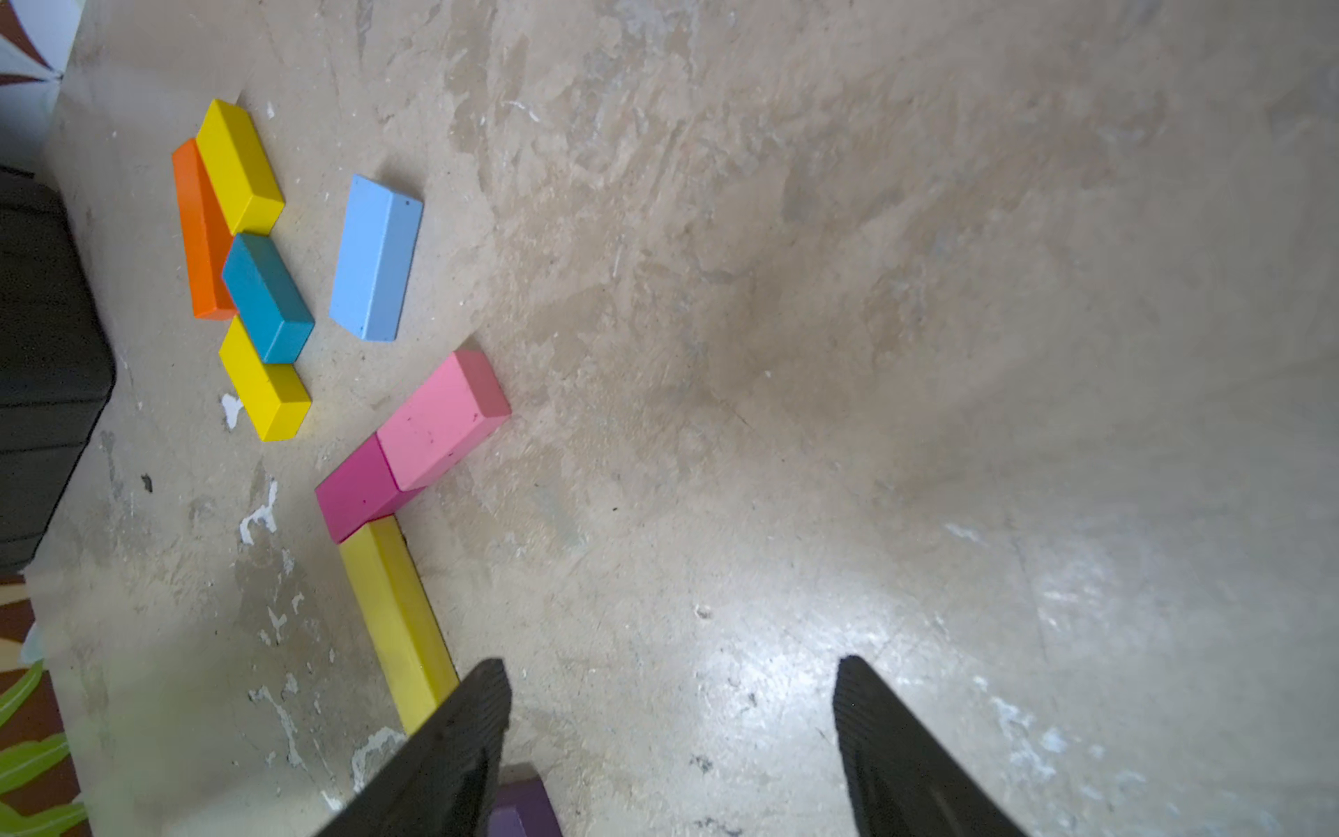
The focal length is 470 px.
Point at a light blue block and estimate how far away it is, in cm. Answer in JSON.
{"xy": [383, 216], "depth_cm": 19.2}
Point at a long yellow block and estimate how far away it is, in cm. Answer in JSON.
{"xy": [379, 565], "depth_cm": 21.4}
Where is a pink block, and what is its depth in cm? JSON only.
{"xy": [457, 408], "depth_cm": 18.2}
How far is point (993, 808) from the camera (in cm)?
6.1
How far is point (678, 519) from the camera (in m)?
0.161
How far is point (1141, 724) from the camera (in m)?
0.111
